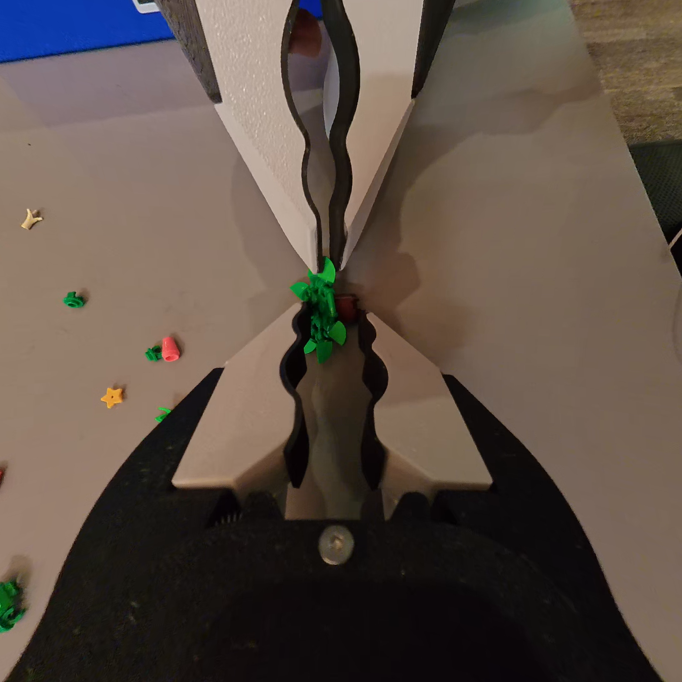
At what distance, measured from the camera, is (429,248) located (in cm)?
16.9

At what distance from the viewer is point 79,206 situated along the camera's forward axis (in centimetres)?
17.8

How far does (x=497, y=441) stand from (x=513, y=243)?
140 millimetres

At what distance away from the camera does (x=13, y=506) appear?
13.8 centimetres

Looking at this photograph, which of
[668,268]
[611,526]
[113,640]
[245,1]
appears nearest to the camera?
[113,640]

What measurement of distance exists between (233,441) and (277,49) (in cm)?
10.4

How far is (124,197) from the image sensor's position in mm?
179

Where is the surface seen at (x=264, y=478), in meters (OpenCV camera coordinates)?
(-0.017, 0.030, 0.066)

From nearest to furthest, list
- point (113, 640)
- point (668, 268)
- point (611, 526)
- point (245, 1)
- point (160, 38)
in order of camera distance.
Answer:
point (113, 640) < point (245, 1) < point (611, 526) < point (668, 268) < point (160, 38)

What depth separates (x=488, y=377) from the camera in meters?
0.151

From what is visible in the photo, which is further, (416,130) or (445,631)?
(416,130)

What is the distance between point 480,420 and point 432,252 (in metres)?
0.116

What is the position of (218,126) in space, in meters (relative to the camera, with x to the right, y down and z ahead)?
(-0.078, -0.139, 0.192)

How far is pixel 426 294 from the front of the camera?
16.2 cm

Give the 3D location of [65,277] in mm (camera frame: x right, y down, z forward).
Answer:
(-153, -35, 167)

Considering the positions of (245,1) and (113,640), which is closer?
(113,640)

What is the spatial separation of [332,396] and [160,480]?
0.303 ft

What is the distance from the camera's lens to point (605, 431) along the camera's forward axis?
0.471ft

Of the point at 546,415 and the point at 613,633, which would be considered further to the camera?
the point at 546,415

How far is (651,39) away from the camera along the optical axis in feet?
3.908

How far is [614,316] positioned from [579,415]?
58 millimetres

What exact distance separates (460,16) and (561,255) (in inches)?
7.71

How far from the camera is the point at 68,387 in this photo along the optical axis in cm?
15.1
